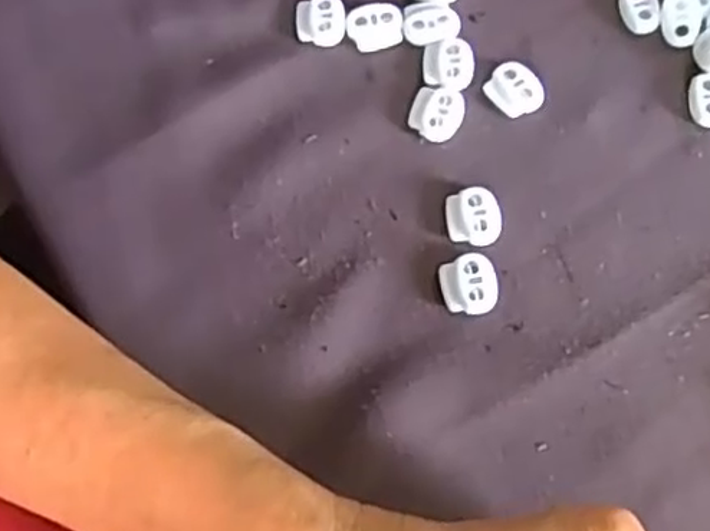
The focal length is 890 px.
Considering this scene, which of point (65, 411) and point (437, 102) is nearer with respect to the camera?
point (65, 411)

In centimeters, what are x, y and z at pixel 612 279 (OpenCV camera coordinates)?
(9.2, 0.5, 31.1)

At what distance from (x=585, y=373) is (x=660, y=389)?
26mm

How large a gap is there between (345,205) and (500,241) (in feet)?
0.19

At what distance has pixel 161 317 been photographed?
0.32 meters

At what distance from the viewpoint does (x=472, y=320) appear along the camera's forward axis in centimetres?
30.8

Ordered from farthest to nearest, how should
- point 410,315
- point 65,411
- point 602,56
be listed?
point 602,56
point 410,315
point 65,411

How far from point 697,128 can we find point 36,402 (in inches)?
9.75

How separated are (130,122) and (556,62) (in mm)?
165

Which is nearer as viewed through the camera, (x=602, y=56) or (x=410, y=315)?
(x=410, y=315)

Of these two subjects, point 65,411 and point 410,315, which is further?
point 410,315

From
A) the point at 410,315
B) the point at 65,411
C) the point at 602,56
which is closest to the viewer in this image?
the point at 65,411

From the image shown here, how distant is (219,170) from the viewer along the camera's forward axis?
338mm

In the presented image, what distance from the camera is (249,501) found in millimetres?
222

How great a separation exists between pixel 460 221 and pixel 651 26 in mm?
117

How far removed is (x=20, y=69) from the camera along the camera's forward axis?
14.25 inches

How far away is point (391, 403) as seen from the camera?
0.972 ft

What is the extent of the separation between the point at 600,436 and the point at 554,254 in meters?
0.07

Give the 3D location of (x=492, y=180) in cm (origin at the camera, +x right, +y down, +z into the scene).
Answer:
(5.1, -3.2, 32.9)

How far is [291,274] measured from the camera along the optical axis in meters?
0.32

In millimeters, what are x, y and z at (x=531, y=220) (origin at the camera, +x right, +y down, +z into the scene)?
(65, -17, 323)

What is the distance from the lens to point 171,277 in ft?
1.07

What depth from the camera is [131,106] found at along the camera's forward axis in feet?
1.15
